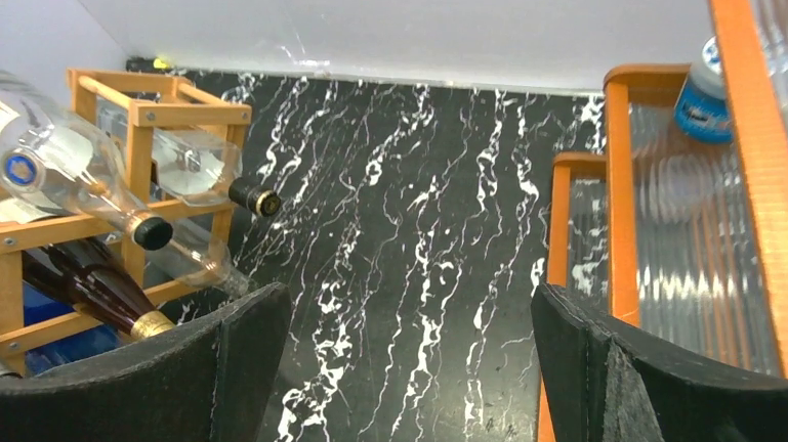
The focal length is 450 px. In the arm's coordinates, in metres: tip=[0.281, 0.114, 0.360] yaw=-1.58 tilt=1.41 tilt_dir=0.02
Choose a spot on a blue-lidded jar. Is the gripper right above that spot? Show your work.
Blue-lidded jar: at (702, 98)
Spot straight below the gripper: (484, 431)
Error right in the image ≈ 0.209 m
Error up in the image ≈ 0.226 m
Image right, in the arm's axes = (cos(yaw), sin(yaw)) = (cos(-1.58), sin(-1.58)) = (-0.009, -1.000)
Image up, in the arm's axes = (-sin(yaw), cos(yaw)) = (1.000, -0.009)
Move = error right × image right + error up × image up = 0.209 × (-0.009, -1.000) + 0.226 × (1.000, -0.009) = (0.224, -0.211) m
Goal = tip + move = (0.281, 0.114) + (0.224, -0.211) = (0.505, -0.097) m
Length of the move = √(0.224² + (-0.211)²) = 0.308 m
Lined up (within 0.02 m)? 0.308 ≥ 0.02, so no
